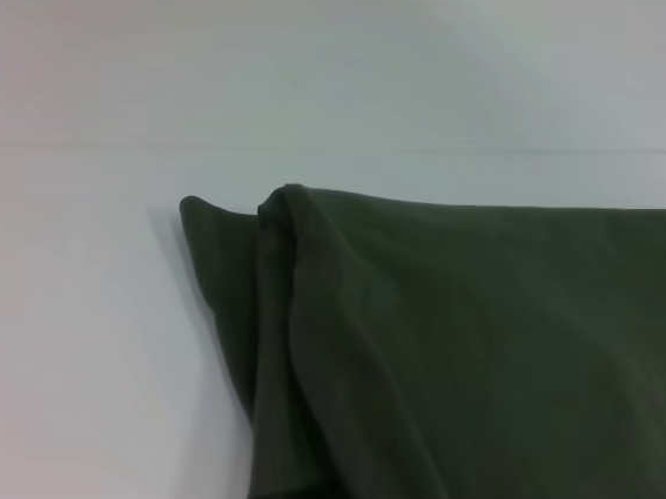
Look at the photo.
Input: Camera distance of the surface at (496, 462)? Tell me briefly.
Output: Somewhere near 27.6 cm.
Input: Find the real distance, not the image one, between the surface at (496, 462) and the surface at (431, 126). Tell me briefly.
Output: Around 26.1 cm.
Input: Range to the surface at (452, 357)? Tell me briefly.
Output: I'd say 31.4 cm.
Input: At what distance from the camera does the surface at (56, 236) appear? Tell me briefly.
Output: 30.1 cm.
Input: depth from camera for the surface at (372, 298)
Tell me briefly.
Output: Roughly 32.4 cm.
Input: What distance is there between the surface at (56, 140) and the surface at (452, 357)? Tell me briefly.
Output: I get 21.7 cm.
